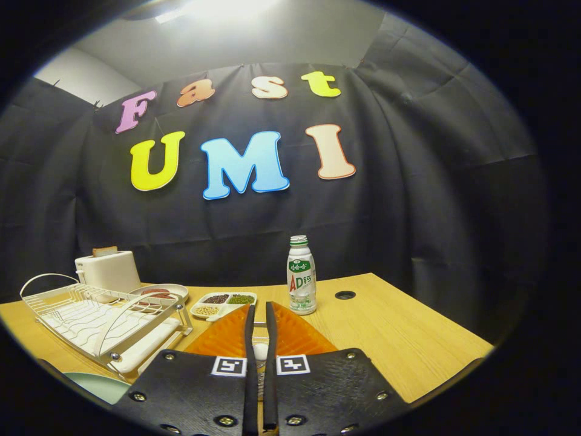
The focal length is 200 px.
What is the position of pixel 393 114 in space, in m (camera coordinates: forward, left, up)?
(0.718, -0.504, 0.553)

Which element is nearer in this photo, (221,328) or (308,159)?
(221,328)

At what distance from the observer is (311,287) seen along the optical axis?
383mm

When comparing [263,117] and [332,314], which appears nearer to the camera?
[332,314]

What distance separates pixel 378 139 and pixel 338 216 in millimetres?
458

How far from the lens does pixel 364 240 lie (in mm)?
751

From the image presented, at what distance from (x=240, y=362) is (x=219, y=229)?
708 millimetres

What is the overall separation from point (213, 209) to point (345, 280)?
560 millimetres

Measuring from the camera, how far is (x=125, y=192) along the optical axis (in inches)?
26.71

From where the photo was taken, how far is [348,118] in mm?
807

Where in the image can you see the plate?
(97,384)

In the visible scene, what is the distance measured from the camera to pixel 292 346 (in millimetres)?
78

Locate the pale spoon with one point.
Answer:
(261, 352)

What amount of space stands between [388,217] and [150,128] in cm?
121.2

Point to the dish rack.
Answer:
[106, 321]

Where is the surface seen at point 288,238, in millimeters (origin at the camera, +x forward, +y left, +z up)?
(740, 5, -87)

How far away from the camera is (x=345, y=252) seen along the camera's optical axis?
2.437 ft

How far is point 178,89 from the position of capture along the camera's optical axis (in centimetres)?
75.3

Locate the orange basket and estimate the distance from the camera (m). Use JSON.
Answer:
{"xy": [293, 336], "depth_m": 0.088}

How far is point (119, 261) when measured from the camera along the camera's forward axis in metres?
0.442

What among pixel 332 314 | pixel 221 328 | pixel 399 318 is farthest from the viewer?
pixel 332 314
